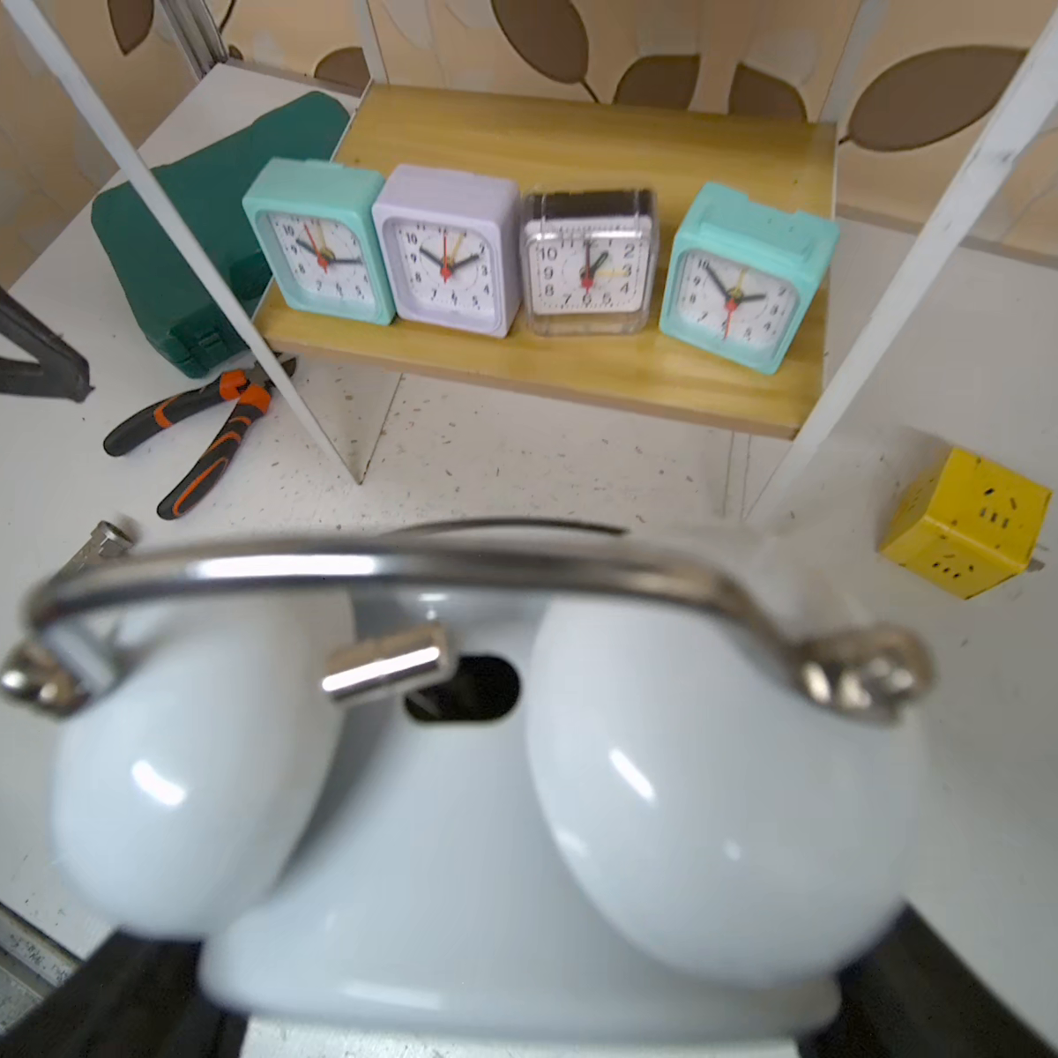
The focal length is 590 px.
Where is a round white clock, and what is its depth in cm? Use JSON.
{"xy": [444, 214], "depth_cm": 24.6}
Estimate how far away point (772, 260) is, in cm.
22.9
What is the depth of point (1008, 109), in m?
0.142
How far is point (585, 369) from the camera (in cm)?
28.5
